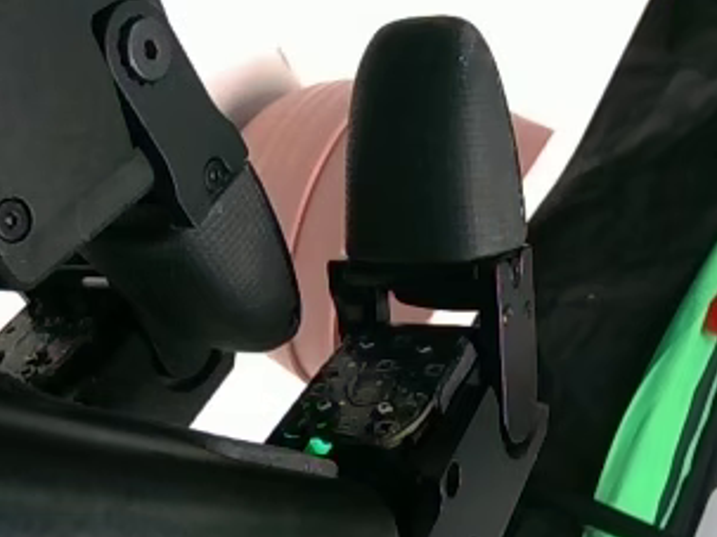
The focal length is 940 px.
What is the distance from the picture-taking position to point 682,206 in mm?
911

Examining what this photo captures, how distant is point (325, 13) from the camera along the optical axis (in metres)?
0.378

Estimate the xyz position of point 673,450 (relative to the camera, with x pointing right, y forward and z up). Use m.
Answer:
(0.333, 0.963, -0.193)

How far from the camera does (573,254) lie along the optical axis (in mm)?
905

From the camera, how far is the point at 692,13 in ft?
3.168

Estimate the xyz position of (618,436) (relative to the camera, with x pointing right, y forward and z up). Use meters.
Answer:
(0.260, 0.914, -0.168)

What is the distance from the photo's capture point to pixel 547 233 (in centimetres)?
91.4

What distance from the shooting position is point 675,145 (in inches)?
36.62

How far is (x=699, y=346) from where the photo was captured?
3.056 ft

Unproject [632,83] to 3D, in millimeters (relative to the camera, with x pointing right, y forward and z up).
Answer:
(281, 941, 189)

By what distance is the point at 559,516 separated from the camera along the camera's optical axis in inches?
37.53

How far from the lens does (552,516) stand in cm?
95.4
